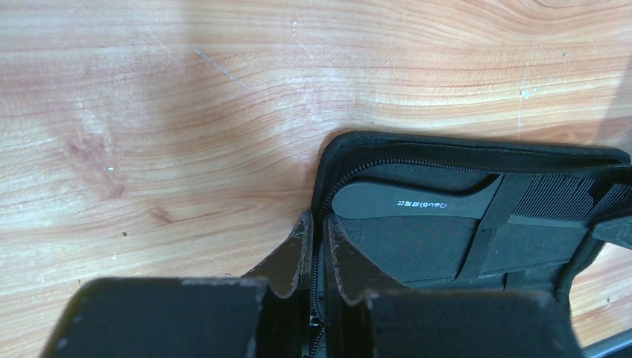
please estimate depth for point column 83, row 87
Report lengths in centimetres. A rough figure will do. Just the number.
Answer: 10
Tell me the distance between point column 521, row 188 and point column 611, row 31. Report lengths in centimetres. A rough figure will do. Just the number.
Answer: 9
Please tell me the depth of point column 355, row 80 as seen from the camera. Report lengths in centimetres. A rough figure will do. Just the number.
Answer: 13
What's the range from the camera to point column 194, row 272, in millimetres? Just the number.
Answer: 146
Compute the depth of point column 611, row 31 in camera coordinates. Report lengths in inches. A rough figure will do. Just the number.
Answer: 6
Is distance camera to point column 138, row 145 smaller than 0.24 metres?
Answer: Yep.
